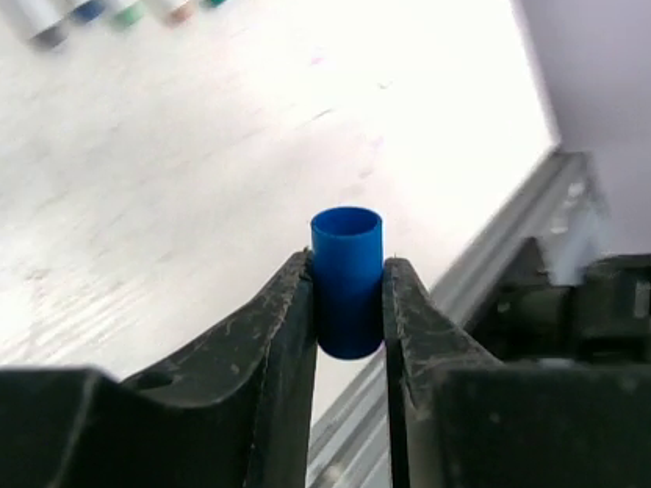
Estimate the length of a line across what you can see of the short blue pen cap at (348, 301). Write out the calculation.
Actual span ≈ 3.5 cm
Opposite edges: (346, 206), (350, 360)
Span in pixels = √((350 - 346)² + (360 - 206)²) = 154 px
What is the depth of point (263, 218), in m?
0.342
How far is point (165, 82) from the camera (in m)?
0.302
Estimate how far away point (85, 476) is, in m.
0.031
